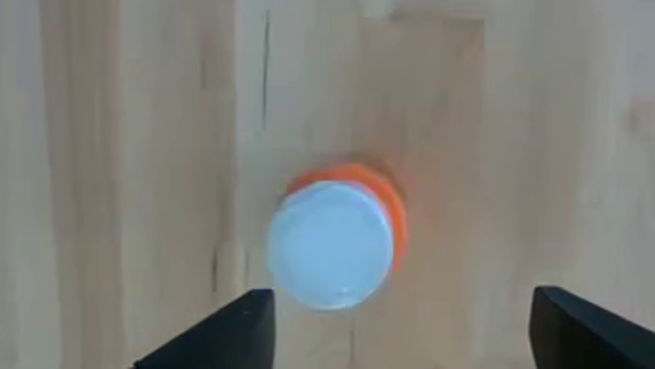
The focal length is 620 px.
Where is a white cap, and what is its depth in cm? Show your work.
Location: (331, 229)
Edges: (331, 181), (331, 309)
Apparent span = 309 - 181 = 128 px
Real span ≈ 2.7 cm
Distance = focal length × real span / apparent span = 620 × 2.7 / 128 = 13.1 cm
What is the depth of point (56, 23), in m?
0.229
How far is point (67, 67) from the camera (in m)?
0.230
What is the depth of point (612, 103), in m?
0.219
